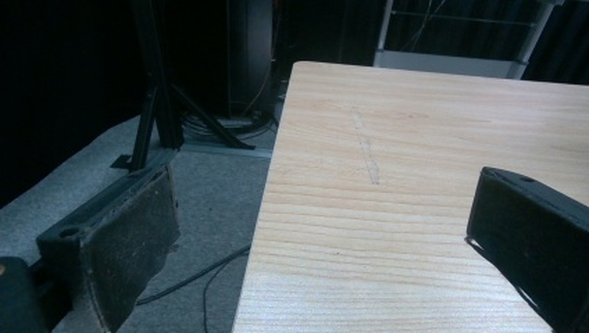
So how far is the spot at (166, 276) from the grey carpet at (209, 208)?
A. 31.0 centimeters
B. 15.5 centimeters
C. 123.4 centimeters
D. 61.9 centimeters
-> A. 31.0 centimeters
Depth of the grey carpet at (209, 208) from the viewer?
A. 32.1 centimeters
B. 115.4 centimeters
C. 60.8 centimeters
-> B. 115.4 centimeters
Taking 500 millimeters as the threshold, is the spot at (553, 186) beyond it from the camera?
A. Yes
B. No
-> B. No
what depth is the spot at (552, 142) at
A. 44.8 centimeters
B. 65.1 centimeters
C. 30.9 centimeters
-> C. 30.9 centimeters
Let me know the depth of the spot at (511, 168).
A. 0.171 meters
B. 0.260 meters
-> B. 0.260 meters
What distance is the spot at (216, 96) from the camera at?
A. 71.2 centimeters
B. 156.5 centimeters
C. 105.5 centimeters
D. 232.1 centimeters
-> B. 156.5 centimeters
